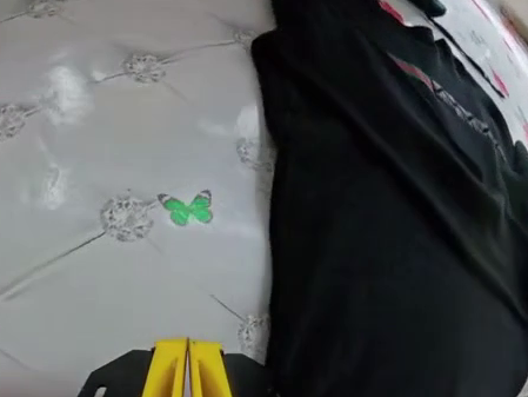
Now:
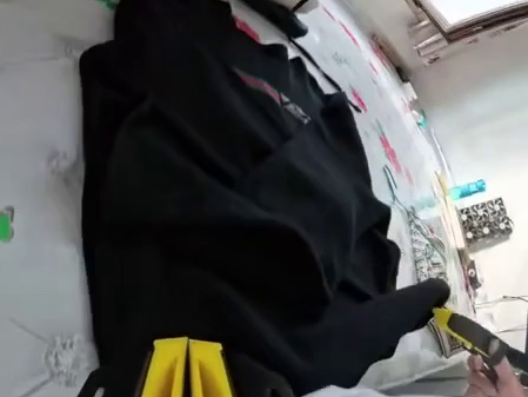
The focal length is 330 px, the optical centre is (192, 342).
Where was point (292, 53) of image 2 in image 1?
[436, 35]
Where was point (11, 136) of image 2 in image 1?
[199, 121]
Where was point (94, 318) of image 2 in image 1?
[281, 299]
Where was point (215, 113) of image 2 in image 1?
[380, 104]
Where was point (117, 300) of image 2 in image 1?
[302, 285]
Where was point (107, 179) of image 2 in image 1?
[293, 169]
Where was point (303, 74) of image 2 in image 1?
[450, 58]
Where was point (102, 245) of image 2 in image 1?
[291, 232]
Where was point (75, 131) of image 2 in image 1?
[257, 118]
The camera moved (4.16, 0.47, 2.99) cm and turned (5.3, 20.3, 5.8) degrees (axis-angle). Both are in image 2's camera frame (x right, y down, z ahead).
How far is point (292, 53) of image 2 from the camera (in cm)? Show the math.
In image 1: (436, 35)
Lens distortion: too large to triangulate
Depth: about 48.8 cm
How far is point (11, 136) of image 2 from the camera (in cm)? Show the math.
In image 1: (199, 121)
Lens distortion: too large to triangulate
Depth: about 19.0 cm
